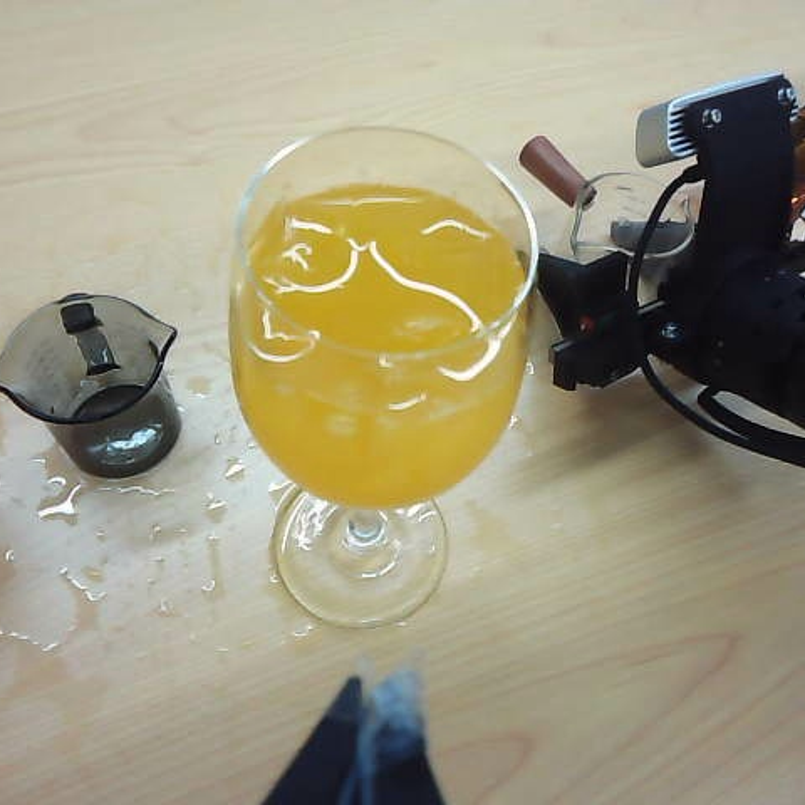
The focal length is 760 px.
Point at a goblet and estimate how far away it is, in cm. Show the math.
Pixel: (379, 336)
Endpoints: (231, 364), (518, 392)
Apparent span = sqrt((518 - 231)^2 + (392 - 364)^2) = 288 px
Actual span ≈ 7.1 cm
Distance from the camera = focal length * actual span / apparent span = 760 * 7.1 / 288 = 18.7 cm
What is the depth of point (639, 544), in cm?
35.1
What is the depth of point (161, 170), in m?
0.425
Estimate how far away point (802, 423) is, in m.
0.287
